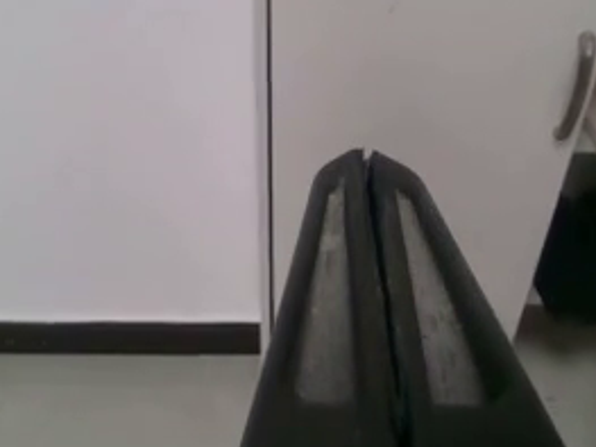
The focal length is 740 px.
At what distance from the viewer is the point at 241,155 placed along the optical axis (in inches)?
38.71

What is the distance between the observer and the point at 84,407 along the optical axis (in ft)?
3.99

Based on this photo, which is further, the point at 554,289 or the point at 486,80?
the point at 554,289

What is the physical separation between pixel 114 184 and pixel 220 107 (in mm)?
204

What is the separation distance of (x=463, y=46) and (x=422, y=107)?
62mm

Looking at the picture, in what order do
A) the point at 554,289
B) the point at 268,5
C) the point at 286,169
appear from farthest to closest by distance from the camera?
1. the point at 554,289
2. the point at 286,169
3. the point at 268,5

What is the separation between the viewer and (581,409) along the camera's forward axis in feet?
3.51

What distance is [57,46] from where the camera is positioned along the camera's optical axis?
2.989 feet

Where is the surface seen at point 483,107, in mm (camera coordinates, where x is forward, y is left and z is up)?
(620, -156, 97)

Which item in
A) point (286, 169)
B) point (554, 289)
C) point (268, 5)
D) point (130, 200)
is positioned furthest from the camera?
point (130, 200)

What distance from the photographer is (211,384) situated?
4.103ft

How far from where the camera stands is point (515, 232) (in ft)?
2.38

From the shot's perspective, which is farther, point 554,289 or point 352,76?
point 554,289

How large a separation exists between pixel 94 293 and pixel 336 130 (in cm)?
70.5

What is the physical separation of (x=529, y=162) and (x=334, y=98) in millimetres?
194

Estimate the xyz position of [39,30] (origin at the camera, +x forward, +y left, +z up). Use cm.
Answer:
(89.7, 31.3, 23.4)

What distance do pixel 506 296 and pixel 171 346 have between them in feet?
2.21

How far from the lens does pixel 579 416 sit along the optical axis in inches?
41.71

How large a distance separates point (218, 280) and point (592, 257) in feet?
1.84

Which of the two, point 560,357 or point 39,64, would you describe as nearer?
point 39,64

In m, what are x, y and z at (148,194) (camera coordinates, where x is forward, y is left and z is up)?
(1.066, 0.215, 0.042)

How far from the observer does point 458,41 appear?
57.7 cm

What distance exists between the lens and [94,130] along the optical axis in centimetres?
99.3
